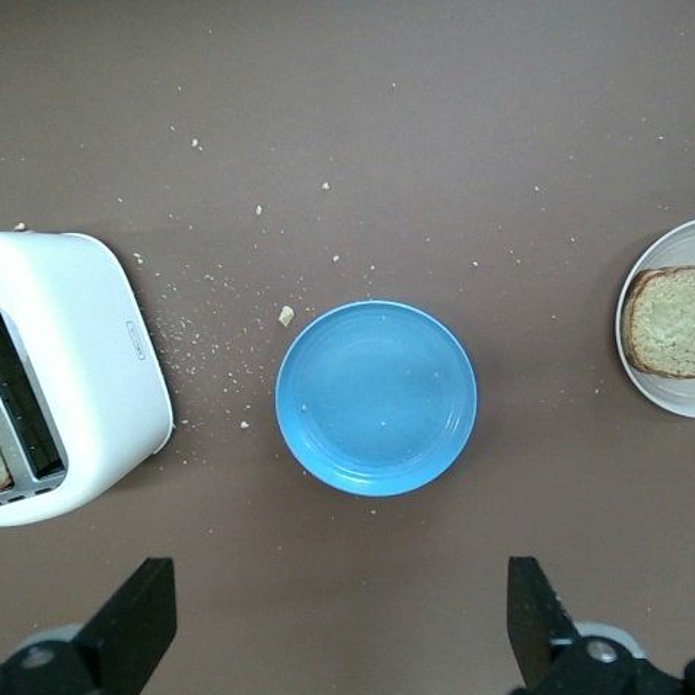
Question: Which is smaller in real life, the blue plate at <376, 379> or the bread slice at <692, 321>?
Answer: the bread slice

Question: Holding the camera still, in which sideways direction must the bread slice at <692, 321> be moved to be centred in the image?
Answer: left

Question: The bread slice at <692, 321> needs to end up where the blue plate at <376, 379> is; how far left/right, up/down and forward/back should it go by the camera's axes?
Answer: left 0.304 metres, then down 0.057 metres, then forward 0.030 metres

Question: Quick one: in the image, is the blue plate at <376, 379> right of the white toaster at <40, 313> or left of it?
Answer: right

